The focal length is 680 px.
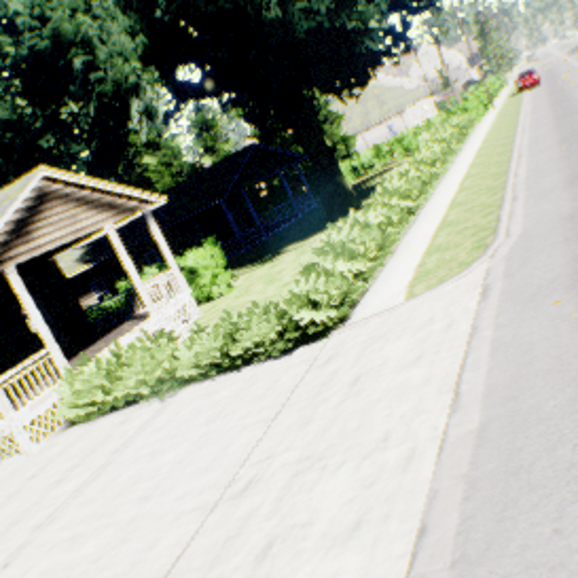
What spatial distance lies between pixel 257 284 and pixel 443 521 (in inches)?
813

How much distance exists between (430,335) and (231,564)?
5645 mm

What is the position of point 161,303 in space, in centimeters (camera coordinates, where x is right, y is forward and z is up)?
(-496, 2600, -63)

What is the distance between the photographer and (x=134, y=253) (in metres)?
40.8

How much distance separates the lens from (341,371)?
38.9 ft

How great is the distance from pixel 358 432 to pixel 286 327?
6149 millimetres

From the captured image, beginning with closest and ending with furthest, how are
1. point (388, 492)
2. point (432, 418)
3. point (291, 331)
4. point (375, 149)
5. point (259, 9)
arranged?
point (388, 492) < point (432, 418) < point (291, 331) < point (259, 9) < point (375, 149)

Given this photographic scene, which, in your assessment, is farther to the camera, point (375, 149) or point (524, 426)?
point (375, 149)

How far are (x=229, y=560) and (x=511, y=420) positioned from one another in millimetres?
3519

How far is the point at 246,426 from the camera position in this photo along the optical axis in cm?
1150

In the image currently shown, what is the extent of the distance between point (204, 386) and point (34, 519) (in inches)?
190

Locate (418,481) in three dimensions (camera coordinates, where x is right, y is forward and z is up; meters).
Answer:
(1.37, 7.25, -2.08)

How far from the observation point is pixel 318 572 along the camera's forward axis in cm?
642

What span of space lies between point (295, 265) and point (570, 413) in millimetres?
19877

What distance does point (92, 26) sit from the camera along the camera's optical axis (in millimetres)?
27163

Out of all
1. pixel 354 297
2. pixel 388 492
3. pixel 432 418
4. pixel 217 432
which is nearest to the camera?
pixel 388 492

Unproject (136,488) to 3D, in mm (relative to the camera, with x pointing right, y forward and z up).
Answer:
(-2562, 11067, -3346)

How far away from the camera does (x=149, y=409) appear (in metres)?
15.7

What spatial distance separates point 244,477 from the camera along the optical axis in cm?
947

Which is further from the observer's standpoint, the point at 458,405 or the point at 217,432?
the point at 217,432

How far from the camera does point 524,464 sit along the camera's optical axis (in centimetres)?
670

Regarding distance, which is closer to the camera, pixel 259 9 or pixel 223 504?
pixel 223 504

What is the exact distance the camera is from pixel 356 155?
184ft
